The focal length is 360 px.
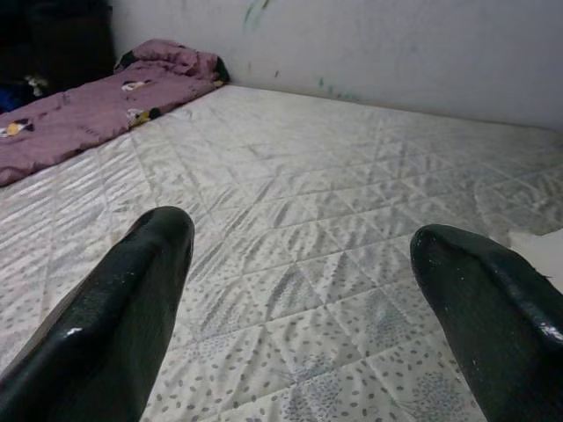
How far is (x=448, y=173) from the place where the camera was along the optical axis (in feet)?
2.968

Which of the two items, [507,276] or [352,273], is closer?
[507,276]

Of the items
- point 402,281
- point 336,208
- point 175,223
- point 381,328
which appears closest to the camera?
point 175,223

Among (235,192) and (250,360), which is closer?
(250,360)

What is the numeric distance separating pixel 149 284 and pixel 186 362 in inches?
16.85

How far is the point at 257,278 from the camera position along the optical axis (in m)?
0.575

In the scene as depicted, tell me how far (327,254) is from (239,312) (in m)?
0.194

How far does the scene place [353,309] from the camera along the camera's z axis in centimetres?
53.1

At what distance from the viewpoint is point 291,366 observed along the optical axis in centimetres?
45.1

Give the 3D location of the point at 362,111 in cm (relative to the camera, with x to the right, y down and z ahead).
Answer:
(27.9, -35.3, 126.7)

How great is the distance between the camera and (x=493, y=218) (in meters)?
0.751

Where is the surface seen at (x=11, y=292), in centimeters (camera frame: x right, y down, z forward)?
(-41.0, 12.3, 53.6)

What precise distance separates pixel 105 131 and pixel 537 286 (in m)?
1.114

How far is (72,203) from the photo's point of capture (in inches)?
28.93

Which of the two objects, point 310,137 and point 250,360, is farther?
point 310,137

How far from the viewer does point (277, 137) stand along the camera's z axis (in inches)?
41.10

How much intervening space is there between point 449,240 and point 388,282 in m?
0.525

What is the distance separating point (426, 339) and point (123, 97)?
46.90 inches

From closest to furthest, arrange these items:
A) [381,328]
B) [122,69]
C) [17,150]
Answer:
[381,328]
[17,150]
[122,69]

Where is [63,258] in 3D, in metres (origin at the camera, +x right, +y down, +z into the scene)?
(-0.372, 0.080, 0.601)

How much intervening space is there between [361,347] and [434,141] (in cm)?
78.4

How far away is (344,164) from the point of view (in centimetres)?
91.6

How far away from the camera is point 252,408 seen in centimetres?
40.6
